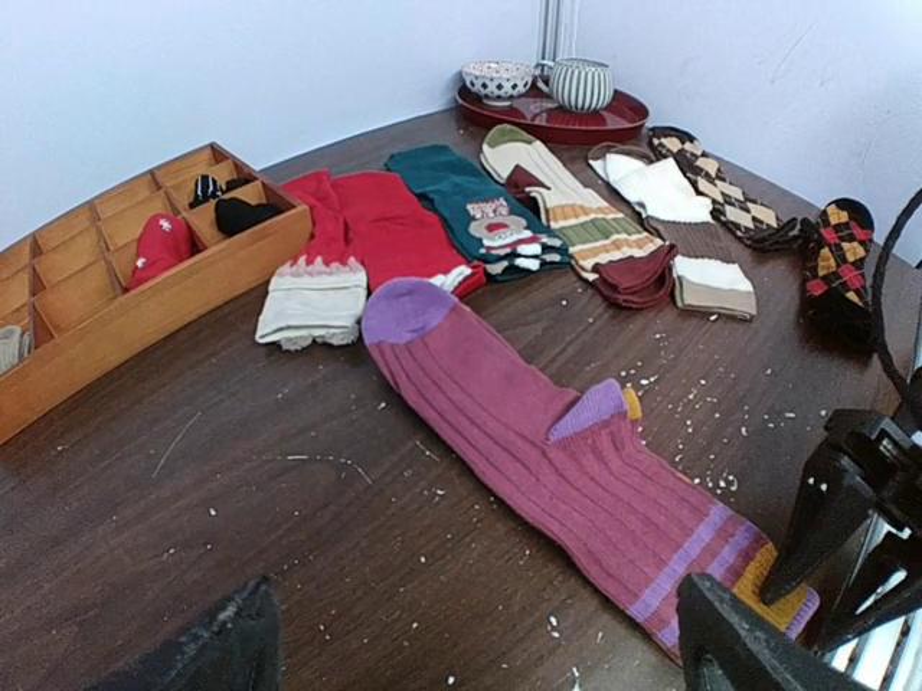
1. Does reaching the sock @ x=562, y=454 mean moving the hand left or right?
Right
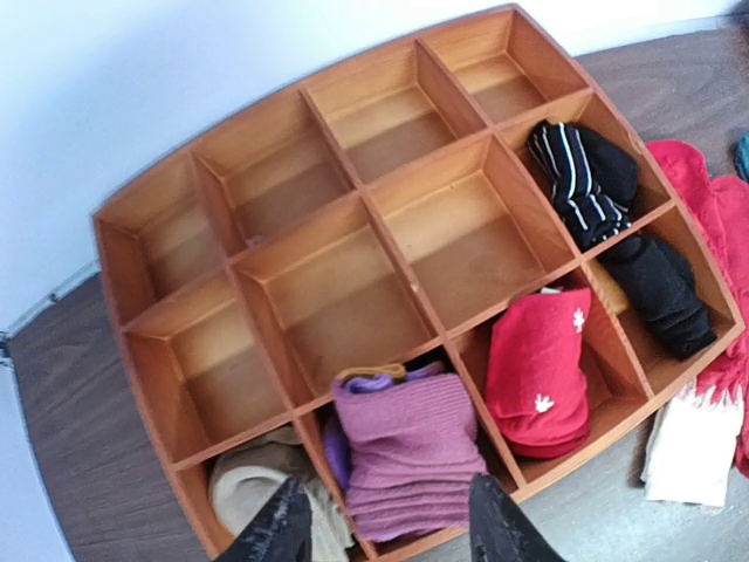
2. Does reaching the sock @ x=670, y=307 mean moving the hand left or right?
Right
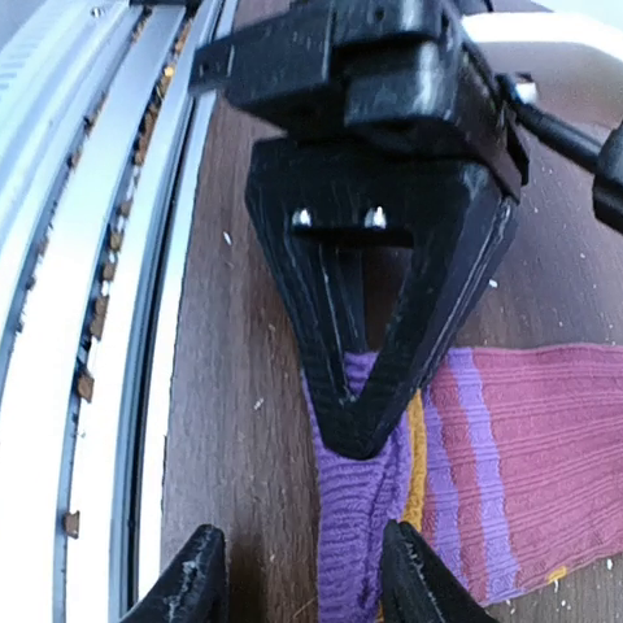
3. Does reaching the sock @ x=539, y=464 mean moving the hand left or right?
Right
